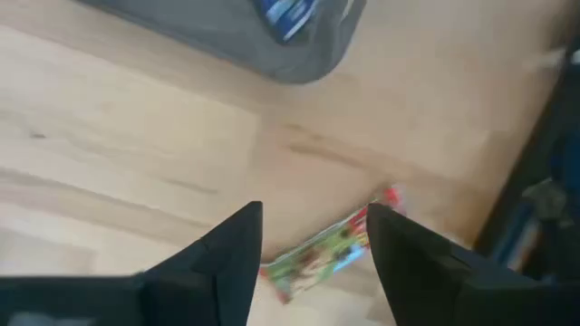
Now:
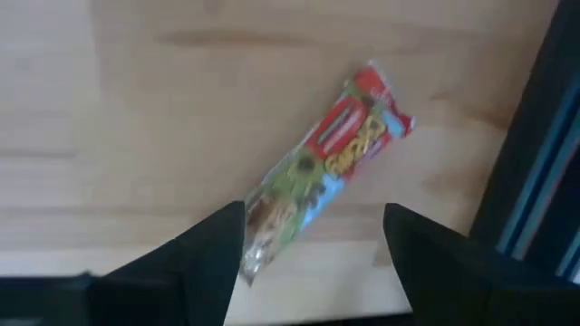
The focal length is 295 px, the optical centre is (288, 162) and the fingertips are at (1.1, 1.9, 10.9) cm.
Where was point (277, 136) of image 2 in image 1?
[330, 213]
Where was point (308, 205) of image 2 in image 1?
[339, 259]
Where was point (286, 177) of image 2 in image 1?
[334, 237]
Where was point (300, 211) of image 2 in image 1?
[334, 262]
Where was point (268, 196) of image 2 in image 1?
[319, 246]
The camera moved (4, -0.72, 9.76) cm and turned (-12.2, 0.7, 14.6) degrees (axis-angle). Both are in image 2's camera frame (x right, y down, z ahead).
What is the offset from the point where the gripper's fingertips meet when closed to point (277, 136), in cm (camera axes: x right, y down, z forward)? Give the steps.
Match in image 1: (330, 213)
Lens distortion: small
With the camera's turn undone = (330, 213) rotated by (12.2, -0.7, -14.6) degrees = (329, 139)
Shift in x = 329 - 277 = 52 px
Pixels from centre = 329 - 288 = 41 px
Depth = (focal length * move right - pixels from centre * move ahead) / shift = (295 * 4 - 41 * 9.76) / 52 = (1180 - 400.16) / 52 = 779.84 / 52 = 15.0 cm
Right of the camera = (x - centre x) * depth / focal length = (277 - 288) * 15.0 / 295 = -0.6 cm
Down from the camera = (y - centre y) * depth / focal length = (136 - 162) * 15.0 / 295 = -1.3 cm
From the fingertips = (right, down, depth) - fingertips = (-0.6, -1.3, 15.0) - (1.1, 1.9, 10.9) = (-1.7, -3.2, 4.1) cm
Between the fingers? no
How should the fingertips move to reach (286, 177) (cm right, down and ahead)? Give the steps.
Match in image 1: (334, 237)
Lens distortion: small
With the camera's turn undone = (334, 237) rotated by (12.2, -0.7, -14.6) degrees = (338, 160)
Shift in x = 338 - 286 = 52 px
Pixels from centre = 338 - 288 = 50 px
Depth = (focal length * move right - pixels from centre * move ahead) / shift = (295 * 4 - 50 * 9.76) / 52 = (1180 - 488) / 52 = 692 / 52 = 13.3 cm
Right of the camera = (x - centre x) * depth / focal length = (286 - 288) * 13.3 / 295 = -0.1 cm
Down from the camera = (y - centre y) * depth / focal length = (177 - 162) * 13.3 / 295 = 0.7 cm
From the fingertips = (right, down, depth) - fingertips = (-0.1, 0.7, 13.3) - (1.1, 1.9, 10.9) = (-1.2, -1.2, 2.4) cm
Between the fingers? no
